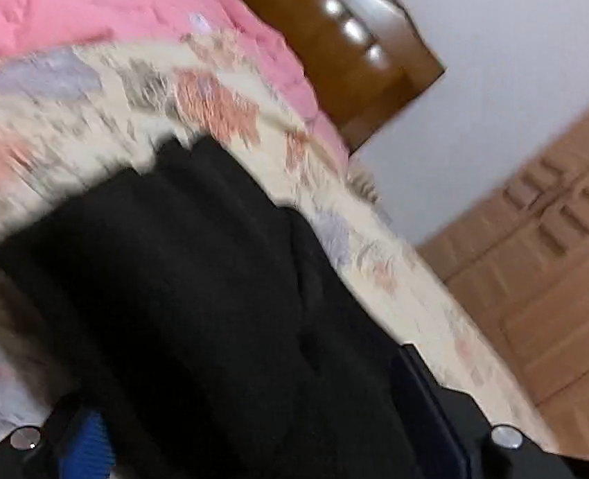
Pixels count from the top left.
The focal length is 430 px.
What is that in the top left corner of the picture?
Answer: It is a piece of bright pink fabric, which looks like a quilt or blanket.
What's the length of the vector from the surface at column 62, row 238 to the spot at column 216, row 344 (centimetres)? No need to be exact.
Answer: about 4 cm
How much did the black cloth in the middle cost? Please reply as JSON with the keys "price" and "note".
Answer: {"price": null, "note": "The price of the black cloth can't be told from the photo."}
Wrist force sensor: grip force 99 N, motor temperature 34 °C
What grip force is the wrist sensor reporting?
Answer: The wrist sensor reports a grip force of 99 N.
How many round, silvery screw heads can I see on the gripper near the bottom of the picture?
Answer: There are two round, silvery screw heads on the gripper.
